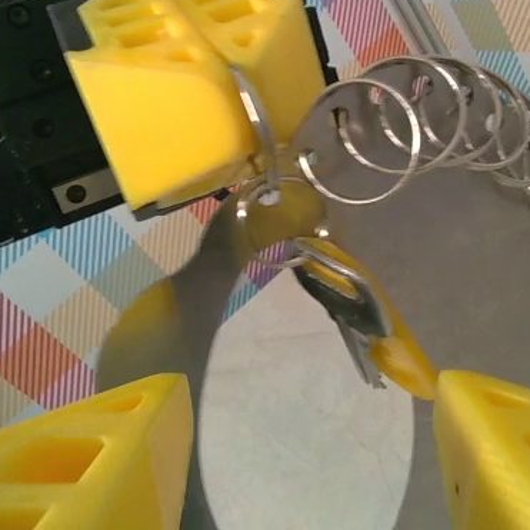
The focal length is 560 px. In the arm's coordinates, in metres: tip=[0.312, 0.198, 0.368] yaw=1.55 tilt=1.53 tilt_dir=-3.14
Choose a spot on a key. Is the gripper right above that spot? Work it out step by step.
Key: pixel (355, 305)
Where the gripper would land: below the image
Error right in the image ≈ 0.010 m
Error up in the image ≈ 0.020 m
Image right, in the arm's axes = (cos(yaw), sin(yaw)) = (cos(1.55), sin(1.55)) = (0.021, 1.000)
Image up, in the arm's axes = (-sin(yaw), cos(yaw)) = (-1.000, 0.021)
Move = error right · image right + error up · image up = 0.010 · (0.021, 1.000) + 0.020 · (-1.000, 0.021) = (-0.020, 0.010) m
New position = tip + move = (0.312, 0.198) + (-0.020, 0.010) = (0.292, 0.208) m
Length of the move = √((-0.020)² + 0.010²) = 0.022 m
Lined up (within 0.02 m)? 0.022 ≥ 0.02, so no
